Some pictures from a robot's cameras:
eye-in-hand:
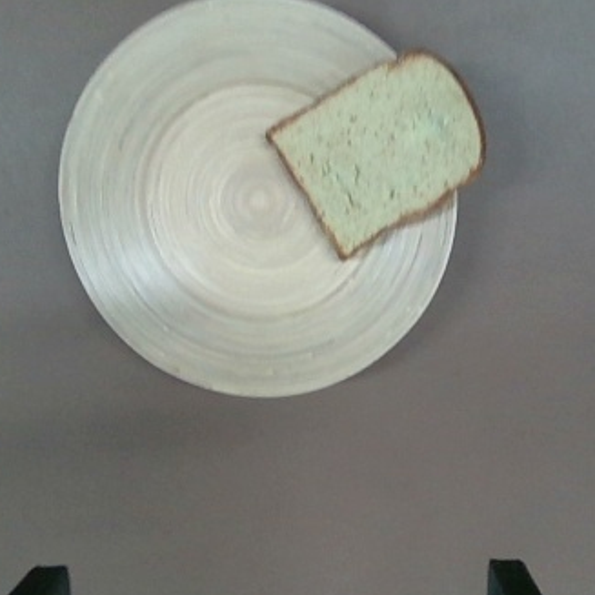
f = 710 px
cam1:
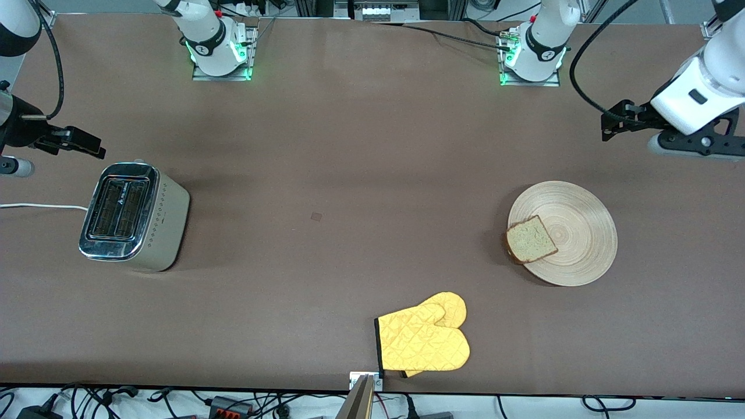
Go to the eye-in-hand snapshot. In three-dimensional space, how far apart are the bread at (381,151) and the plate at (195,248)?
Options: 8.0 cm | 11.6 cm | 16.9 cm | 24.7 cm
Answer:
16.9 cm
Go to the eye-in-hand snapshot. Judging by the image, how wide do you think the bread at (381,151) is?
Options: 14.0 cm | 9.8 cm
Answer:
14.0 cm
